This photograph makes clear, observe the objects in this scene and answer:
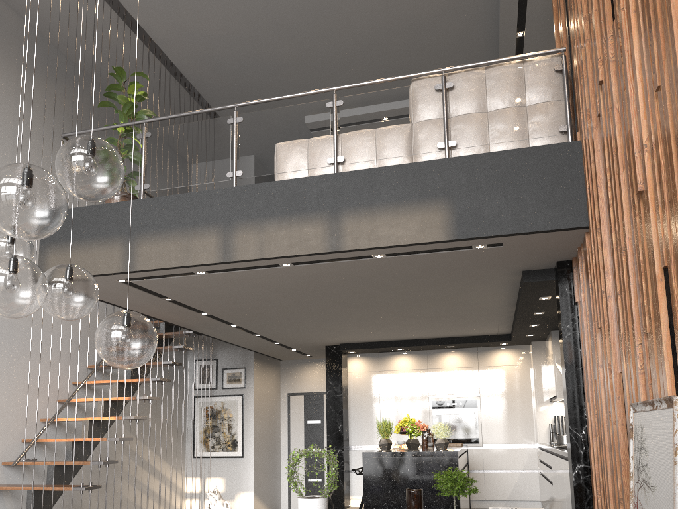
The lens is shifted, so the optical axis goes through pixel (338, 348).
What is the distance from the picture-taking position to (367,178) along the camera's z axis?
4231 millimetres

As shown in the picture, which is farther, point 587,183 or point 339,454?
point 339,454

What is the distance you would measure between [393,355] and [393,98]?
491 cm

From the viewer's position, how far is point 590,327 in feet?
13.1

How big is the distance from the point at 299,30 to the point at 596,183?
4.73 metres

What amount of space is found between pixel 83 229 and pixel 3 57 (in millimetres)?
2871

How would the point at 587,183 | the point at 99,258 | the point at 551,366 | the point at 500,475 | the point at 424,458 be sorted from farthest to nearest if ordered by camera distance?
1. the point at 500,475
2. the point at 551,366
3. the point at 424,458
4. the point at 99,258
5. the point at 587,183

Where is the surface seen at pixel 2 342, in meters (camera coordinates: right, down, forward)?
(-3.45, -0.06, 5.94)

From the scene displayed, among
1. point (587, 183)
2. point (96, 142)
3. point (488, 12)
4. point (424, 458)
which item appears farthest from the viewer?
point (488, 12)

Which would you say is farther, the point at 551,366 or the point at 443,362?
the point at 443,362

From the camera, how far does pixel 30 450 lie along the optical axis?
622cm

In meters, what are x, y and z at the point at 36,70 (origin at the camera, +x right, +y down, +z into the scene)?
(-3.45, -3.17, 6.61)

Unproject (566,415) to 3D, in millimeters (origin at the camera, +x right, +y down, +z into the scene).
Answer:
(1769, 520, 4508)

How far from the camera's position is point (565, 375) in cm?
445

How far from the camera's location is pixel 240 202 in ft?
14.7

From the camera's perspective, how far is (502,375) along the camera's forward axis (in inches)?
330

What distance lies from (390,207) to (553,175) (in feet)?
3.66

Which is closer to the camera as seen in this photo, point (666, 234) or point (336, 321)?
point (666, 234)

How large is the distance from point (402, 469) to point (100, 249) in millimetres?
3277

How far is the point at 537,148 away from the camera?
3.94 metres

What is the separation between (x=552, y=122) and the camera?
4.02 m

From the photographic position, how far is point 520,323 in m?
6.68

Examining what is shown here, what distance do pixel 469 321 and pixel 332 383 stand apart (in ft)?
8.15
